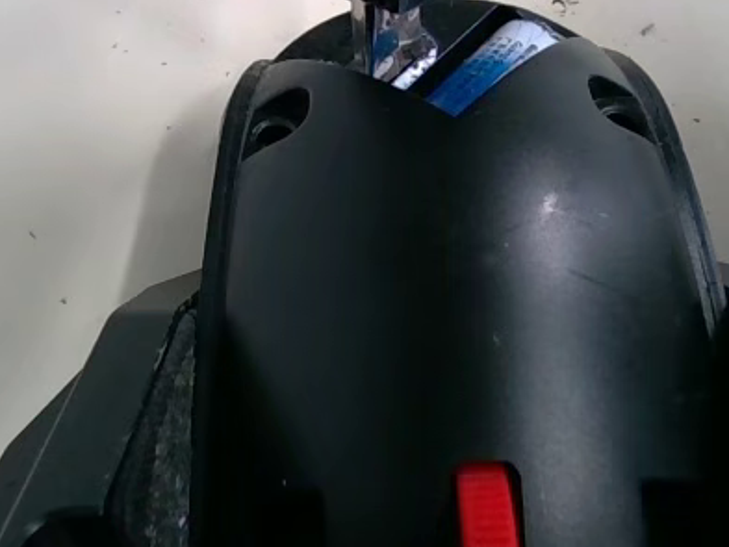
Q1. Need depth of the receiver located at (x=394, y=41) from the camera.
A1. I'd say 9.4 centimeters.

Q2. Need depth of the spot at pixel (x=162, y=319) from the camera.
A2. I'd say 7.6 centimeters.

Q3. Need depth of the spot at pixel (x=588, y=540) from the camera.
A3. I'd say 6.8 centimeters.

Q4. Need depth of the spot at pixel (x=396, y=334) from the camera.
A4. I'd say 7.6 centimeters.

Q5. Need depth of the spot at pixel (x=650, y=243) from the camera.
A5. I'd say 8.0 centimeters.

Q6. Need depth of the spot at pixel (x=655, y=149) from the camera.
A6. I'd say 8.7 centimeters.

